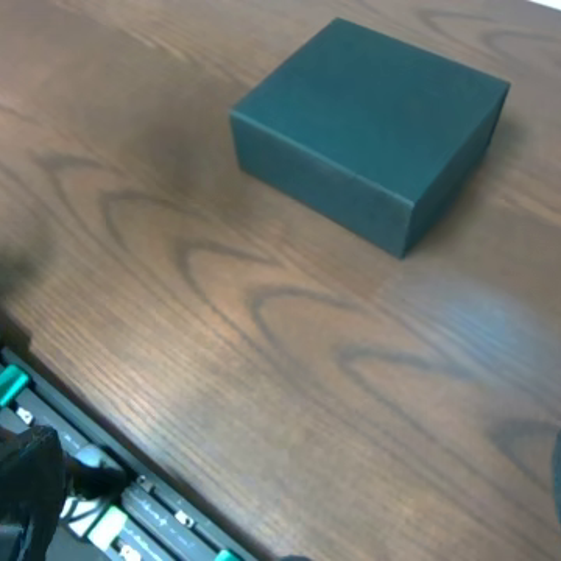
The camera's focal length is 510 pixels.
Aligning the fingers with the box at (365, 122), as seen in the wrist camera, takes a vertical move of 1.0 centimeters up.
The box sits 45.4 centimeters from the camera.
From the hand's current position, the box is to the right.
